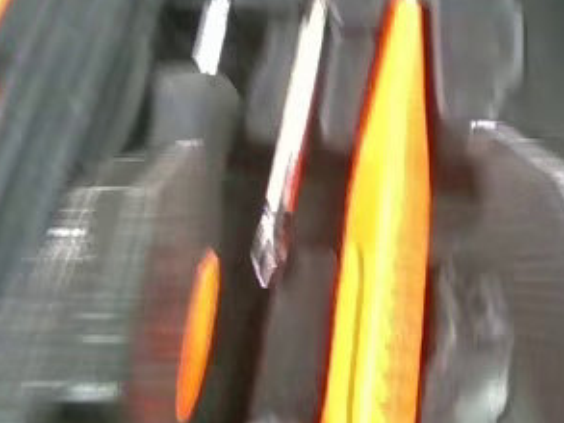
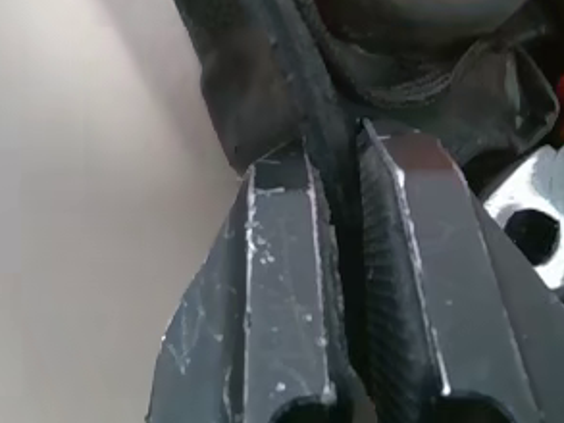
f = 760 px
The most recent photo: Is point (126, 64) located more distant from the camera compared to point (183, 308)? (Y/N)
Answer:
Y
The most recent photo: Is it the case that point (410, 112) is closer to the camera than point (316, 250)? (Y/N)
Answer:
N
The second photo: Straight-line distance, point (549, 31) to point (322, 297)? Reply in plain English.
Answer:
Just about 7.3 centimeters.
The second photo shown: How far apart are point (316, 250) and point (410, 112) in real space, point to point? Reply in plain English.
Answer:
~3.7 centimeters
